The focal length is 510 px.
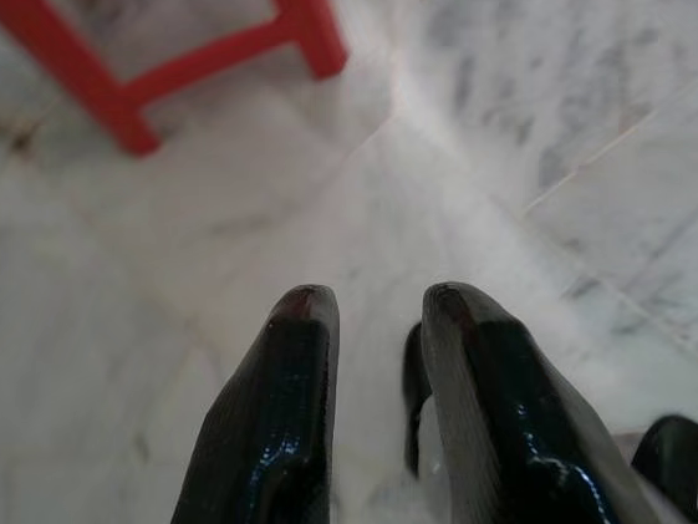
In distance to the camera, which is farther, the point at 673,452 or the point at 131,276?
the point at 131,276

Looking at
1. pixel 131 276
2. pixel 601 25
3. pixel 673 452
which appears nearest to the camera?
pixel 673 452

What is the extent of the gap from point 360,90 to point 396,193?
15.3cm

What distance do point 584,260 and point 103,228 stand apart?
705 mm

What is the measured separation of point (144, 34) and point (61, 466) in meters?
0.68

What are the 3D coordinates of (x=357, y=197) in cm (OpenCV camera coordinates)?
(1.2, -8.4, 66.9)

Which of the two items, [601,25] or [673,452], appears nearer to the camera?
[673,452]

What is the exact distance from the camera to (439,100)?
2.214 ft

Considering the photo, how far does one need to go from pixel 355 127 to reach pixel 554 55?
279mm

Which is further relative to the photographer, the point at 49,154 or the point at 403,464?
the point at 49,154

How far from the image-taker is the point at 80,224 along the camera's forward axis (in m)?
0.81

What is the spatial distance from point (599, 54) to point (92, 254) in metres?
0.79

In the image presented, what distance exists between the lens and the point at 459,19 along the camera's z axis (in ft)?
2.26

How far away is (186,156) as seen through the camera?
0.77 meters

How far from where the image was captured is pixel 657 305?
624mm

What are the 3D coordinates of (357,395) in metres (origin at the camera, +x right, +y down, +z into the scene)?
(0.011, 0.167, 0.632)

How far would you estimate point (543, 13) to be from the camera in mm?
681

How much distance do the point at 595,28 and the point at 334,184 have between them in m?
0.40

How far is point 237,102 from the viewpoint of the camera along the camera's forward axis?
0.74 meters

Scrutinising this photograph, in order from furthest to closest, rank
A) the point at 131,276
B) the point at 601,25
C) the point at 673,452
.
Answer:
the point at 131,276 → the point at 601,25 → the point at 673,452

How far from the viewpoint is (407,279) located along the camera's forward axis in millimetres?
649

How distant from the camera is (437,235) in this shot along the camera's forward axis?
0.65m

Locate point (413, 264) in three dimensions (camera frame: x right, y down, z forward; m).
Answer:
(0.083, 0.004, 0.651)
